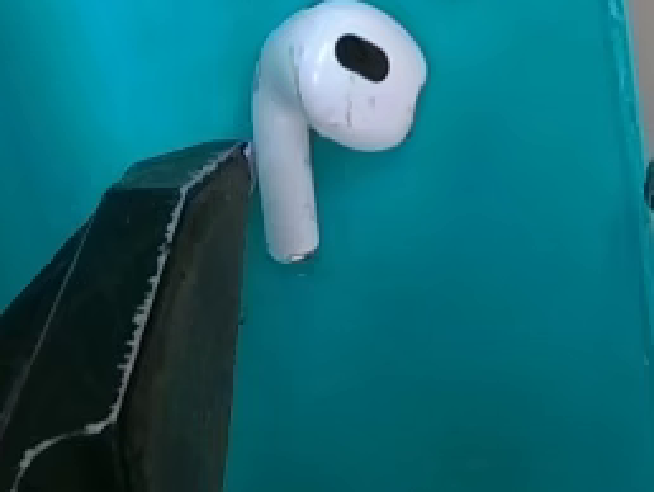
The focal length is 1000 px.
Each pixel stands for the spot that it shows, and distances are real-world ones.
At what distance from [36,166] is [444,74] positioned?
2.09 inches

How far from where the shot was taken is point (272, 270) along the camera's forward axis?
0.428 ft

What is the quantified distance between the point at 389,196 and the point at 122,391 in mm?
66

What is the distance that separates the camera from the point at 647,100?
115 mm

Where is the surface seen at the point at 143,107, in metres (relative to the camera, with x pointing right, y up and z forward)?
(-0.024, 0.018, 0.130)

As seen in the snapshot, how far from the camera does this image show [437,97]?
4.89 inches

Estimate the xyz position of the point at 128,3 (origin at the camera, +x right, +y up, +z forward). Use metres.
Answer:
(-0.025, 0.031, 0.126)

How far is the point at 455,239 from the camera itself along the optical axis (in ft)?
0.409

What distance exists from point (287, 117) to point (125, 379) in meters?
0.059

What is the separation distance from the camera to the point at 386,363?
0.127m

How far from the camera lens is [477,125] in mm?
124

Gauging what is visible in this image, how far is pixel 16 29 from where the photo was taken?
0.126 meters

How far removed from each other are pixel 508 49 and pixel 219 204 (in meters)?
0.045

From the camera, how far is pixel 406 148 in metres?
0.124

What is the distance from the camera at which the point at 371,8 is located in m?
0.117

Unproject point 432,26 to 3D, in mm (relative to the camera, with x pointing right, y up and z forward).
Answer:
(13, 27, 122)
